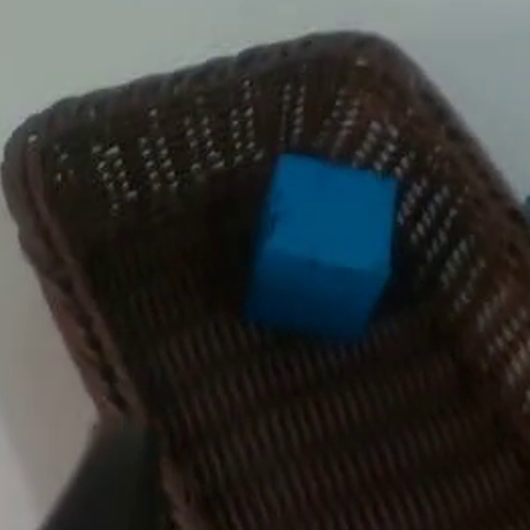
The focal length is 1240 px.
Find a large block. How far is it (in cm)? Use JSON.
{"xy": [322, 243], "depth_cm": 48.0}
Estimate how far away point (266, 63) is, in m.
0.541
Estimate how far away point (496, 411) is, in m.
0.503
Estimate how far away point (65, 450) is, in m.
0.493
